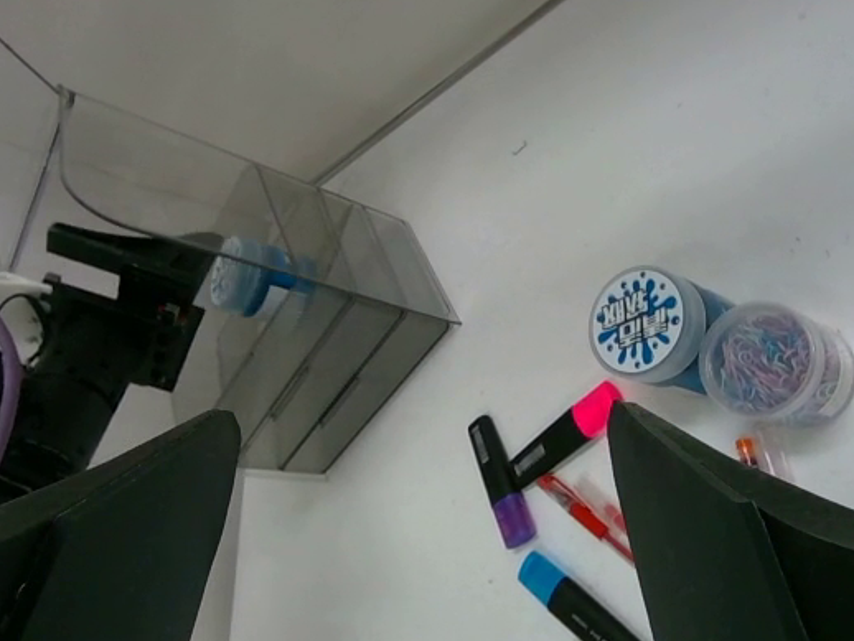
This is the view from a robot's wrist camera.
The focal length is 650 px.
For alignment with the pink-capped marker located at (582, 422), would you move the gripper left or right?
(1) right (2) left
(1) right
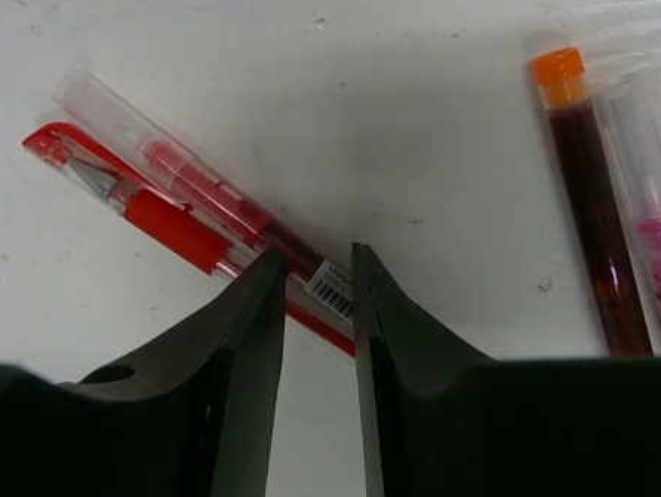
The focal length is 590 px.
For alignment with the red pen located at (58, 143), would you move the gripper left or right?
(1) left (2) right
(1) left
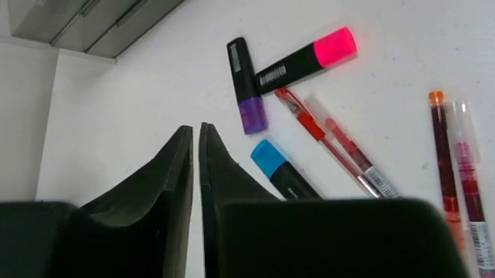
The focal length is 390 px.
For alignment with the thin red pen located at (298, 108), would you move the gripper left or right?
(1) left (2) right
(2) right
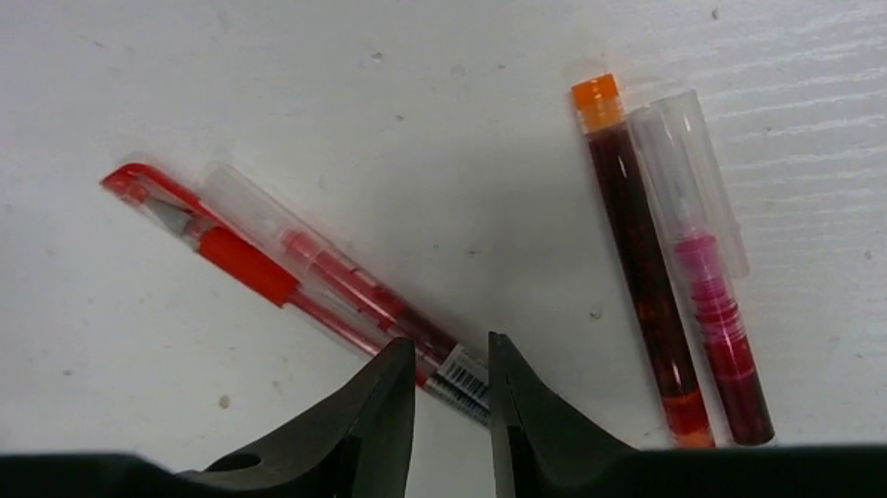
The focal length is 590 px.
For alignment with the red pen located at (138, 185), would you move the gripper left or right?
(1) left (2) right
(1) left
